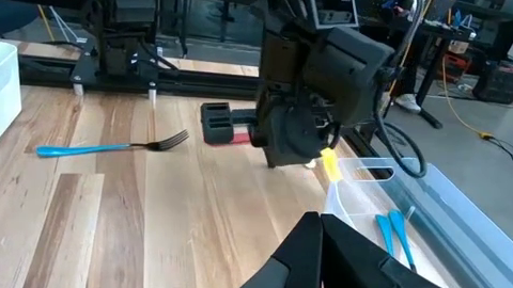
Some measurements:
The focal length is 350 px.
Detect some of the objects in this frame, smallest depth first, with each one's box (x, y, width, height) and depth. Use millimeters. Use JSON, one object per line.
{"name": "blue utensil", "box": [376, 214, 19, 44], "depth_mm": 424}
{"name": "blue utensil", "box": [389, 210, 28, 62], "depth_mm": 434}
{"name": "blue handled fork", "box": [36, 130, 153, 28], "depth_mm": 468}
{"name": "red object", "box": [438, 53, 33, 30], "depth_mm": 4345}

